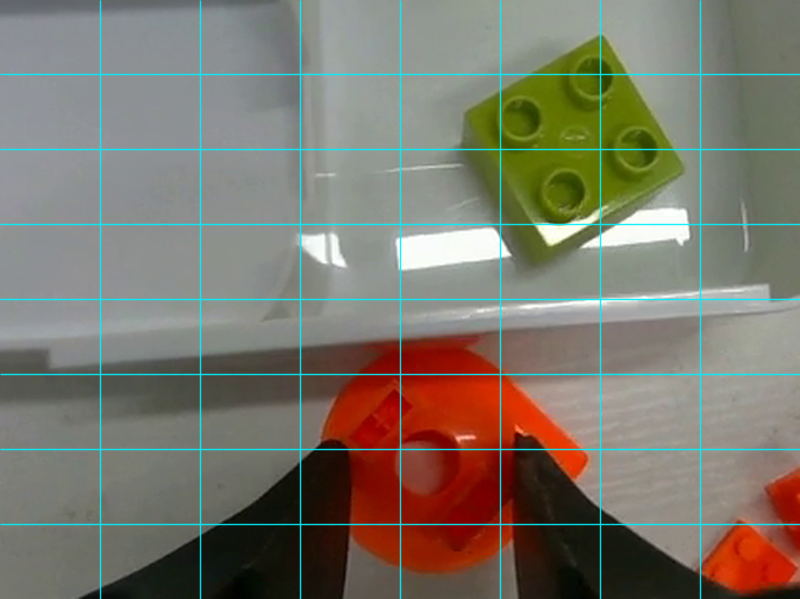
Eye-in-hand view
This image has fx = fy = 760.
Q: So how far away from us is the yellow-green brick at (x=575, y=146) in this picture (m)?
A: I'd estimate 0.144m.
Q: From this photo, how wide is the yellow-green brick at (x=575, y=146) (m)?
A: 0.036m
